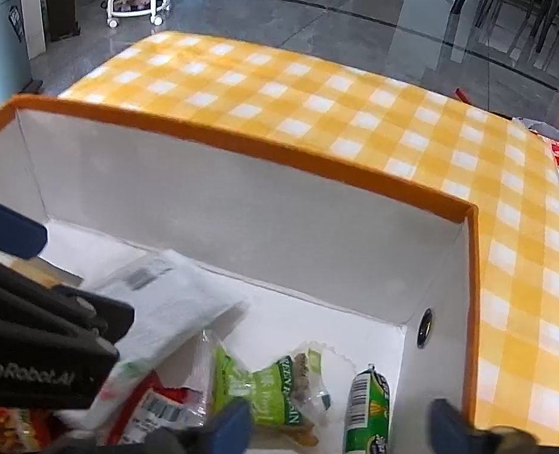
Depth to pixel (109, 211), please.
26.4 cm
Give me the depth of pixel (395, 274).
22.9 cm
How much depth separates pixel (94, 245) from pixel (495, 87)?
137.9 cm
Which of pixel (418, 51) and pixel (171, 204) is at the front, depth-wise?
pixel (171, 204)
